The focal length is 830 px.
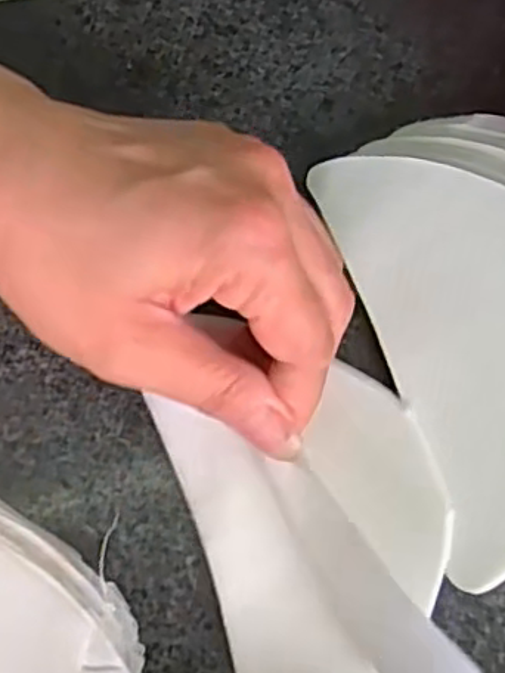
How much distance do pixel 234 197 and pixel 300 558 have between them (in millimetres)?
116

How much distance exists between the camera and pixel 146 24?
1.099 ft

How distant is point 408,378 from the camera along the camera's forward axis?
0.275 metres

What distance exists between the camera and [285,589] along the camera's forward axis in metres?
0.262

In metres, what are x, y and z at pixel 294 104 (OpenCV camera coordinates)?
(0.017, -0.093, 0.324)

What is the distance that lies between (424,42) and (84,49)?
14.0 cm

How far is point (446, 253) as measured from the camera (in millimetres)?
277

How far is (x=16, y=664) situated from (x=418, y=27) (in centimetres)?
26.9

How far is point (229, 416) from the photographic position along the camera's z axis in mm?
250

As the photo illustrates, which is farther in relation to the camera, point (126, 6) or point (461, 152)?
point (126, 6)

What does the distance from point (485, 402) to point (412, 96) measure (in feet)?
0.425

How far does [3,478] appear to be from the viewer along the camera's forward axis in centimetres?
27.7

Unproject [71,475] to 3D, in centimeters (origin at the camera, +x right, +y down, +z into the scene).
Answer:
(-5.8, 4.4, 27.7)

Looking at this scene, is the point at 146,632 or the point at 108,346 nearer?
the point at 108,346

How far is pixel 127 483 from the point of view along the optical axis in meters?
0.276

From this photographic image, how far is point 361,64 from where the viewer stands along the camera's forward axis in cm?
32.7

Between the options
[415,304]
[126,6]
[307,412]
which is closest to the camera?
[307,412]

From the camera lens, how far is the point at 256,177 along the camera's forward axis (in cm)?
22.6

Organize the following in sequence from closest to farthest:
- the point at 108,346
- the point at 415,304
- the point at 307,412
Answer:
1. the point at 108,346
2. the point at 307,412
3. the point at 415,304

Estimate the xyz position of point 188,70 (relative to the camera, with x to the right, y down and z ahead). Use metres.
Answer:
(-0.026, -0.108, 0.328)

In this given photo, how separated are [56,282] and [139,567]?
0.322 feet

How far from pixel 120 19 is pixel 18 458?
0.180 meters
